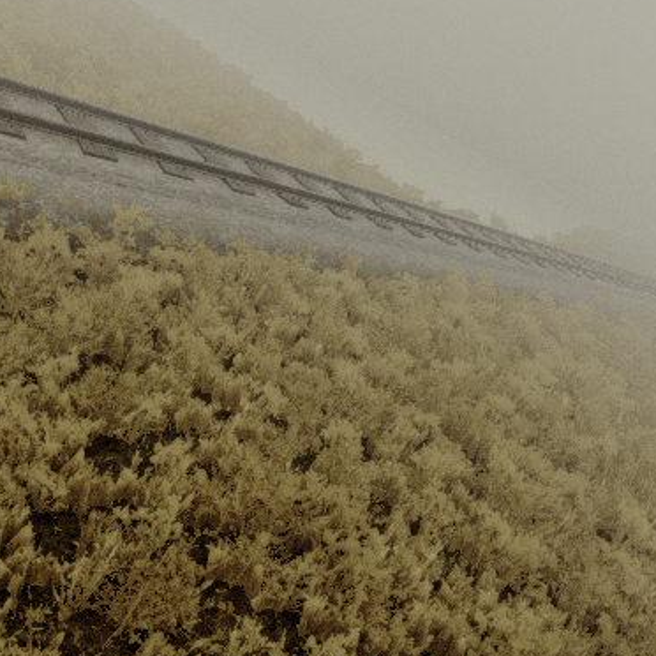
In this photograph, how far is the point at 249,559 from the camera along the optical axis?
433 centimetres

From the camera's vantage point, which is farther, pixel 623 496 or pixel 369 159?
pixel 369 159

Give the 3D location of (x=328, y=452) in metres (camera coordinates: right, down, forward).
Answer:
(0.03, 1.27, 5.88)

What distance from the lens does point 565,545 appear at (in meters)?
5.98

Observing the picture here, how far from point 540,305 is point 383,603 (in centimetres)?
1052

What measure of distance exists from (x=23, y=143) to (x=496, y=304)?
9.37 meters

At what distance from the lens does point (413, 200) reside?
18.3 meters

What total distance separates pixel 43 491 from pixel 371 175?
16.2m

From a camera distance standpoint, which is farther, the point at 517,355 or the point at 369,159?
the point at 369,159

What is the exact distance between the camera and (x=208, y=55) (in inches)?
1078

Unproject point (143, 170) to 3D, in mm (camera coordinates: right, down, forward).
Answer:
(-2872, -2521, 9233)

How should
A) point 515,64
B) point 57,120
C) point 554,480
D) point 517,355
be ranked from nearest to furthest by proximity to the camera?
point 554,480 → point 57,120 → point 517,355 → point 515,64

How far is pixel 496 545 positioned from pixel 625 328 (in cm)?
1223

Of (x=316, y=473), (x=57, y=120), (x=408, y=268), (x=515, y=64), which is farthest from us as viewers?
(x=515, y=64)

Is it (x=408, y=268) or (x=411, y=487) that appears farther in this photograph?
(x=408, y=268)

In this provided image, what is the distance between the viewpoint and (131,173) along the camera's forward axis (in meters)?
8.93

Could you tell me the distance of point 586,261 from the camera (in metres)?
22.4

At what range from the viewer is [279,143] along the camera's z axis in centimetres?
1633

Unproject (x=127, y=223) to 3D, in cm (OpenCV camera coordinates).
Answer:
(-257, -139, 765)

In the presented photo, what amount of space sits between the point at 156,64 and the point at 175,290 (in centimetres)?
1395

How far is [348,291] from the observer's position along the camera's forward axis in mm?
9453

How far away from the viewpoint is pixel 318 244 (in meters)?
10.4
